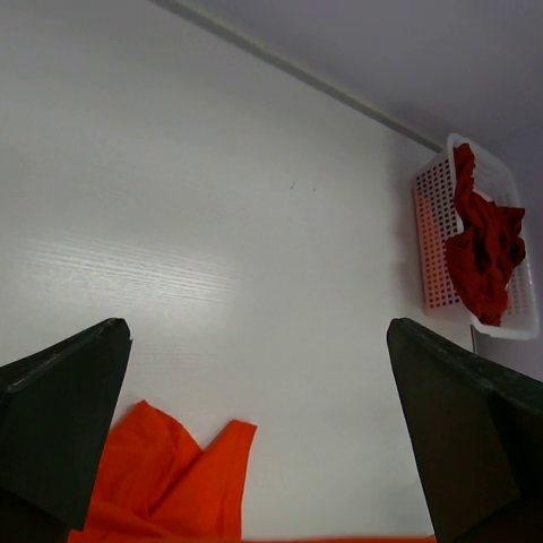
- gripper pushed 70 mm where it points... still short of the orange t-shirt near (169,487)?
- No
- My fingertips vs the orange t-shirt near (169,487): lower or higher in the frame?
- In the frame, the fingertips appear higher than the orange t-shirt near (169,487).
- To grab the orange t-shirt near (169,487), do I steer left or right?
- Left, as far as I can tell.
